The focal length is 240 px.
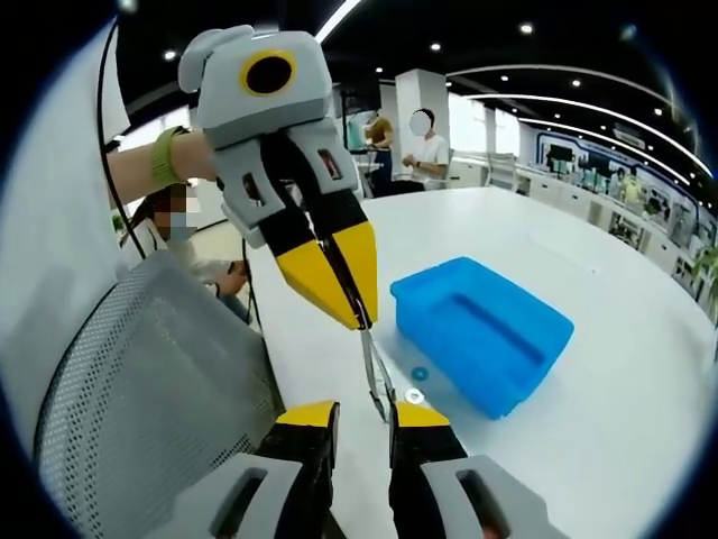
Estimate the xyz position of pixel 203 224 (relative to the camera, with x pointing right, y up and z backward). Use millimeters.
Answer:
(-2989, 1218, -3615)

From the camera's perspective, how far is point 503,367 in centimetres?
19.6

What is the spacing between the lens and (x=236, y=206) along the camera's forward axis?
0.10 metres

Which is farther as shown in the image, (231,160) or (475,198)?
(475,198)

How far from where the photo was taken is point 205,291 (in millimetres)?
213

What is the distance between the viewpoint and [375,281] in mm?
110

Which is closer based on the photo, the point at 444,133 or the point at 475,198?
the point at 475,198

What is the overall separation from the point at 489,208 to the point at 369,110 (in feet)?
4.68

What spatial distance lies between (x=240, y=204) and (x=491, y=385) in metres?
0.20

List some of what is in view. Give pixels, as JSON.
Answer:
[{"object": "small blue ring", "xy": [420, 373]}, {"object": "small pale ring", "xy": [413, 395]}]

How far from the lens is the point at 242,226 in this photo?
10.2 centimetres

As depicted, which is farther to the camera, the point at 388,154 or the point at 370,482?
the point at 388,154

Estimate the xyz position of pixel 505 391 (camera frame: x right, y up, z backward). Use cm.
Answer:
(10.0, -7.2, -13.3)

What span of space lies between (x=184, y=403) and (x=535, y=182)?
306.5 centimetres

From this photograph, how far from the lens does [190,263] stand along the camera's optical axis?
78.1 cm

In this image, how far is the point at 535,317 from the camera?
200 millimetres

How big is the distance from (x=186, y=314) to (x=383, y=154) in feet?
8.28

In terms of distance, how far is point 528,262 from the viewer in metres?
0.37
